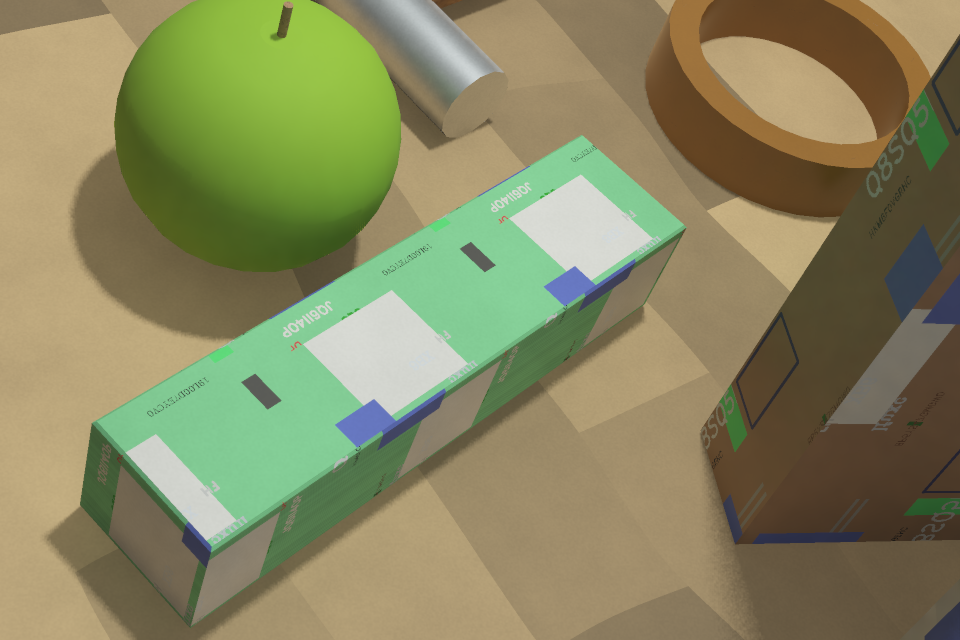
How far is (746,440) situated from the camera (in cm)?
43.5

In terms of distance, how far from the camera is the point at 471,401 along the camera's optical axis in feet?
1.386

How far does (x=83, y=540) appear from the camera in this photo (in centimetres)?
38.9

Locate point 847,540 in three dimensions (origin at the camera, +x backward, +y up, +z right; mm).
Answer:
(-450, -62, 103)

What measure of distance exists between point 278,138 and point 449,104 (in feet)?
0.327

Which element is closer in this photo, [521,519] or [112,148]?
[521,519]

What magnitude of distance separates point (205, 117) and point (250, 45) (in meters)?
0.022

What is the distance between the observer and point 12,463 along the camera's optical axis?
39.7 cm

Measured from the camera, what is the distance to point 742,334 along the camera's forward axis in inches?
19.32

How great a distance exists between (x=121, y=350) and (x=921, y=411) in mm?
207

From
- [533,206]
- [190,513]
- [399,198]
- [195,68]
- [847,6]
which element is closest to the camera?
[190,513]

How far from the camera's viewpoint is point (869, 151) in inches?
20.59

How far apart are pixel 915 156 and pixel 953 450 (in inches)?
3.69

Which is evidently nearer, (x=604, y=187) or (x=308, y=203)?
(x=308, y=203)

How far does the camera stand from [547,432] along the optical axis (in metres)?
0.448

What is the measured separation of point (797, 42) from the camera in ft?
1.916

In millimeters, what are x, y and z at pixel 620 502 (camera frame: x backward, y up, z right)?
(-439, -50, 38)
